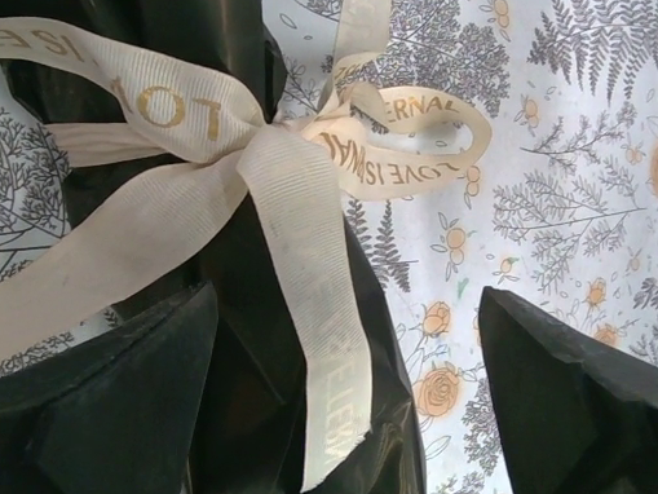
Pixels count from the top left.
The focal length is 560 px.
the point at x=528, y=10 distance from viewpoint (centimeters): 31.3
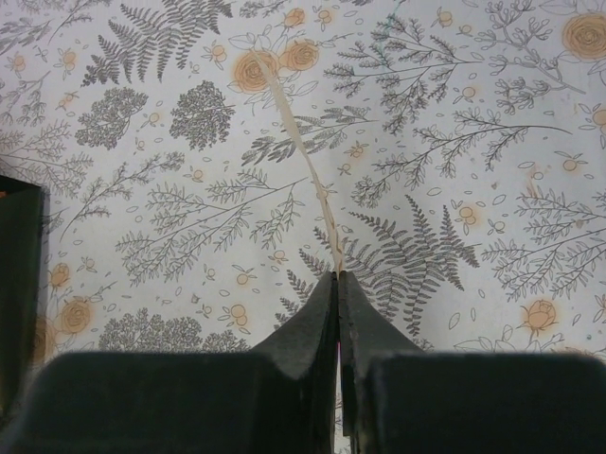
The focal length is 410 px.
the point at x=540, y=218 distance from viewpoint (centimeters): 26.5
